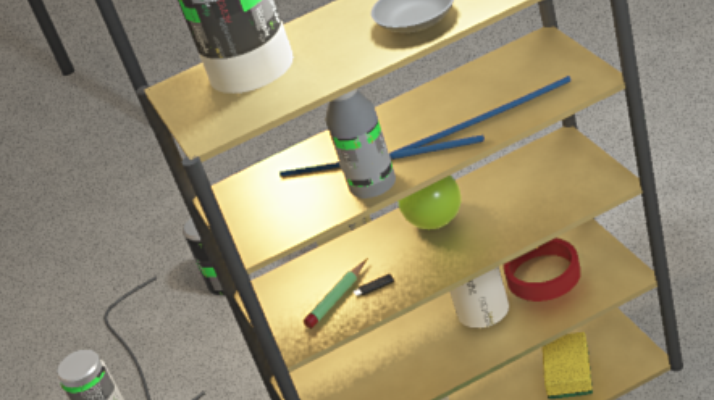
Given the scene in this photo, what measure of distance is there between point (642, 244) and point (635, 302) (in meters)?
0.118

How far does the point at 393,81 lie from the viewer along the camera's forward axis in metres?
2.307

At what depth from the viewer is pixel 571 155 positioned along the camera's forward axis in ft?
4.937

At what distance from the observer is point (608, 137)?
6.575ft

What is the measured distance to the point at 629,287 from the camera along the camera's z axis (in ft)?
4.953

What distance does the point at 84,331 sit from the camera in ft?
6.446

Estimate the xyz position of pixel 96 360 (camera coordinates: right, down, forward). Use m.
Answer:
(-0.348, 0.215, 1.685)

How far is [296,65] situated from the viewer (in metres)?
1.263

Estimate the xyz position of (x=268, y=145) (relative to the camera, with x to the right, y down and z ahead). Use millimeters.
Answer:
(-156, -95, 2247)

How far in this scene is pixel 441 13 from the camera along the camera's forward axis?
1.227m

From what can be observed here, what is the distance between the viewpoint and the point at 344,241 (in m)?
1.489

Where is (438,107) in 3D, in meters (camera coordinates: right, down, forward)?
(0.089, -0.101, 1.398)

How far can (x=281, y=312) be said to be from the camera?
1.417 m
